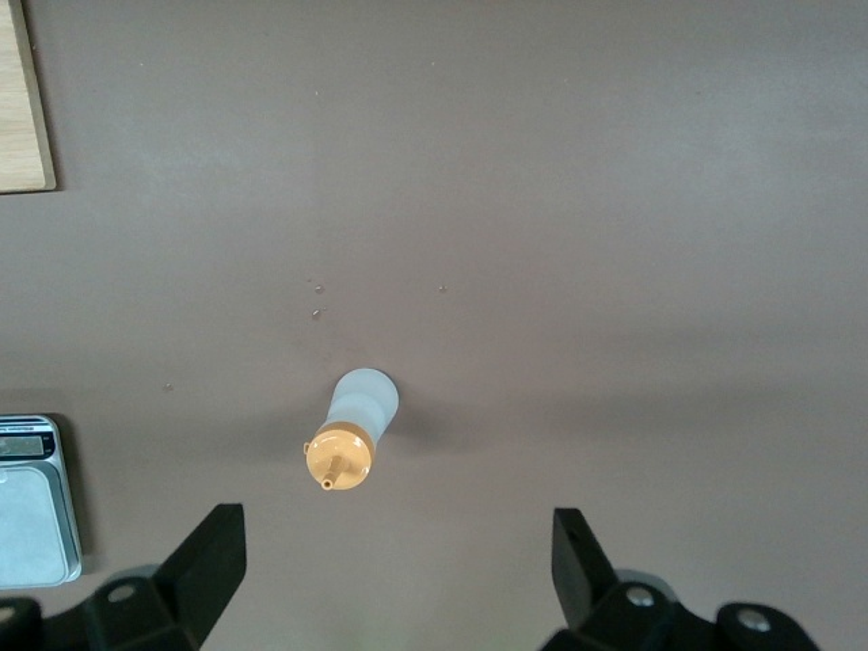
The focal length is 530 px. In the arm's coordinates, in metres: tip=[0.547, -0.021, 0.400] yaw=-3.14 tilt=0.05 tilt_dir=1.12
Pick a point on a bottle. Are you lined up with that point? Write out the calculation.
Bottle: pixel (354, 422)
Going straight down, the gripper lands at: (432, 321)
Gap right in the picture ≈ -0.061 m
Gap up in the picture ≈ -0.061 m
Picture right, in the arm's axes = (cos(yaw), sin(yaw)) = (cos(-3.14), sin(-3.14)) = (-1.000, -0.002)
Picture up, in the arm's axes = (-sin(yaw), cos(yaw)) = (0.002, -1.000)
Move = gap right × picture right + gap up × picture up = -0.061 × (-1.000, -0.002) + (-0.061) × (0.002, -1.000) = (0.061, 0.061) m
Goal = tip + move = (0.547, -0.021) + (0.061, 0.061) = (0.608, 0.040) m
Length of the move = √(0.061² + 0.061²) = 0.086 m
Lined up (within 0.02 m)? 0.086 ≥ 0.02, so no
